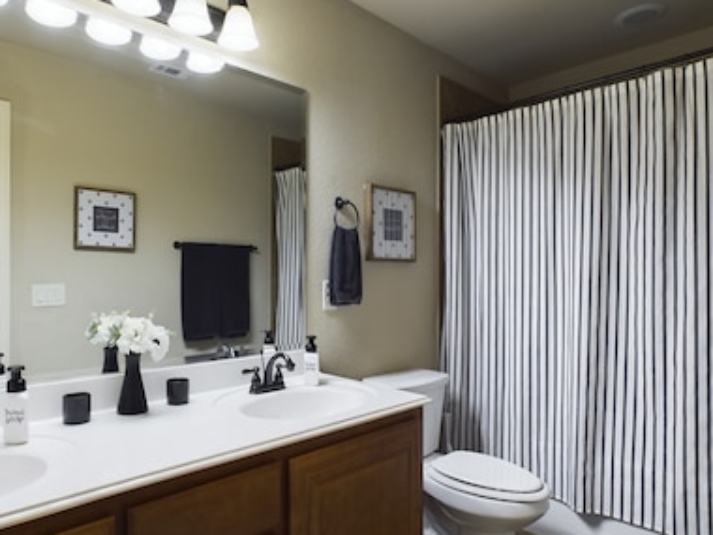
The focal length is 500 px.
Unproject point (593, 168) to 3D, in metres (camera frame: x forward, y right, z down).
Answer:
(2.34, 1.01, -0.44)

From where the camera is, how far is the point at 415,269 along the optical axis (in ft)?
8.71

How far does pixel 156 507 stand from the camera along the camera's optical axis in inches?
39.9

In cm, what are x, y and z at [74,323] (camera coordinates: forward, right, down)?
(142, -85, 17)

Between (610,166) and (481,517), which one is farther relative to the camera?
(610,166)

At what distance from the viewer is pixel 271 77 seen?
1.93 m

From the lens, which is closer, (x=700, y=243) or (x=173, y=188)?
(x=173, y=188)

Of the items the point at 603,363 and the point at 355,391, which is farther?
the point at 603,363

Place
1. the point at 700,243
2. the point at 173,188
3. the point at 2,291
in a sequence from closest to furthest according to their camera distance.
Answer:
the point at 2,291
the point at 173,188
the point at 700,243

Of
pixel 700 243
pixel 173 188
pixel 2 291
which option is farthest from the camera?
pixel 700 243

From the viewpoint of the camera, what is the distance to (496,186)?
103 inches

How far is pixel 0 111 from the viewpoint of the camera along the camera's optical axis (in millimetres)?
1301

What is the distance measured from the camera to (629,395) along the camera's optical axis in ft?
7.33

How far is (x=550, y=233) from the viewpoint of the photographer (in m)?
2.45

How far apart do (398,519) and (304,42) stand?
1812mm

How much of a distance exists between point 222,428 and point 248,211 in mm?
876

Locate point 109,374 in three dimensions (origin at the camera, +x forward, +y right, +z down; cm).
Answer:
(145, -75, 32)

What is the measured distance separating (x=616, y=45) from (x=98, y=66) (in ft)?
8.52

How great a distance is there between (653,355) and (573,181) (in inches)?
31.4

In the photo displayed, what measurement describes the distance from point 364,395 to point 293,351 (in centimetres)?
40

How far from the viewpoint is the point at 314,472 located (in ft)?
4.39

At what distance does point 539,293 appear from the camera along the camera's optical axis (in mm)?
2485

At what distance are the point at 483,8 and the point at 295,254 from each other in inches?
56.3
